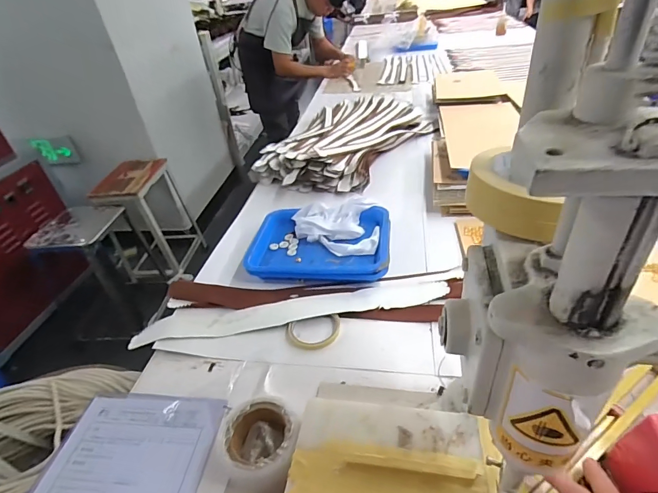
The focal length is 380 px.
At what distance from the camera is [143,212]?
60.17 inches

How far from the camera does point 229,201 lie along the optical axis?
2.32 metres

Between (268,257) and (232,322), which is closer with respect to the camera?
(232,322)

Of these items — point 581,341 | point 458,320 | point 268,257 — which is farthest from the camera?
point 268,257

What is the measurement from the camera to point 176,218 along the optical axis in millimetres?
1914

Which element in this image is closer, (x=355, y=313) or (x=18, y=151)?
(x=355, y=313)

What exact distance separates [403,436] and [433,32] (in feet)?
7.31

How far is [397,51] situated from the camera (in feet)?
6.78

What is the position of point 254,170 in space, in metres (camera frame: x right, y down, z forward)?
(-0.206, -0.208, 1.042)

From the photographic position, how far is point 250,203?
97.4cm

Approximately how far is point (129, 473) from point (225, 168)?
6.489ft

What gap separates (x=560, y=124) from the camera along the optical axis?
182 mm

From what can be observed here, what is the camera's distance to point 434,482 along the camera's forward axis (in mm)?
385

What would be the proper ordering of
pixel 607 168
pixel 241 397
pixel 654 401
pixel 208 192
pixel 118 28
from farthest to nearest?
pixel 208 192
pixel 118 28
pixel 241 397
pixel 654 401
pixel 607 168

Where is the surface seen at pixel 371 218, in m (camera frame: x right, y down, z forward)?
(0.092, -0.061, 0.820)

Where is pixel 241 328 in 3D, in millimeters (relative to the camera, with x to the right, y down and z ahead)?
(-152, 142, 657)

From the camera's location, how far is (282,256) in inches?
30.50

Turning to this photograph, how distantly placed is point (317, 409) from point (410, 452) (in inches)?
4.62

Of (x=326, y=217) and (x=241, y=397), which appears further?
(x=326, y=217)

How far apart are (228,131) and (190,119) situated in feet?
1.37

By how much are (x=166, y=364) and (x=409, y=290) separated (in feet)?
1.38

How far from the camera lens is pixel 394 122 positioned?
3.976 feet

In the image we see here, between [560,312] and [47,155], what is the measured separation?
2.05m
